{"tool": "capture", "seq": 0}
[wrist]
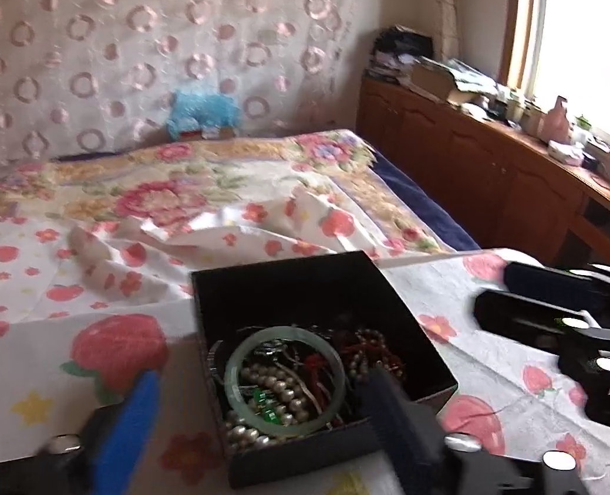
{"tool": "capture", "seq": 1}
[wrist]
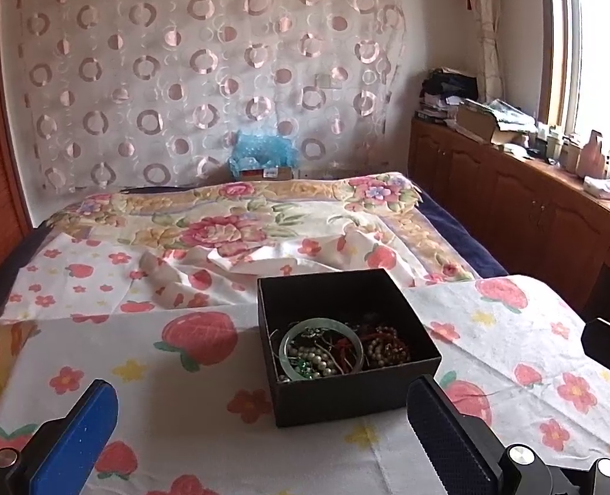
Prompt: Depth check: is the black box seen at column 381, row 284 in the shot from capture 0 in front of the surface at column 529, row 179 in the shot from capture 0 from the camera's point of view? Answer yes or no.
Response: yes

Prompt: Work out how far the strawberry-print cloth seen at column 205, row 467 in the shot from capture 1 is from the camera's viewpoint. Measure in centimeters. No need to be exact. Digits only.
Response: 21

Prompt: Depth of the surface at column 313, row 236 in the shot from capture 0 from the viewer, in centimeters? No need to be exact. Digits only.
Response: 78

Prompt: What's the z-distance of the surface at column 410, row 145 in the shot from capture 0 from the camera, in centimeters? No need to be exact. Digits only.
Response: 179

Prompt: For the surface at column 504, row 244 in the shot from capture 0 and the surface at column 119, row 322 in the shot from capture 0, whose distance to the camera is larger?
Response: surface at column 504, row 244 in the shot from capture 0

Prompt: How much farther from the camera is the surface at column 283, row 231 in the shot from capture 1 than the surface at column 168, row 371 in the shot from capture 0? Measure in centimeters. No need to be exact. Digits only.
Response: 91

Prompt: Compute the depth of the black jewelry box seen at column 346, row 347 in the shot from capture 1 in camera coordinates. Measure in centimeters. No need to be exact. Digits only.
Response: 30

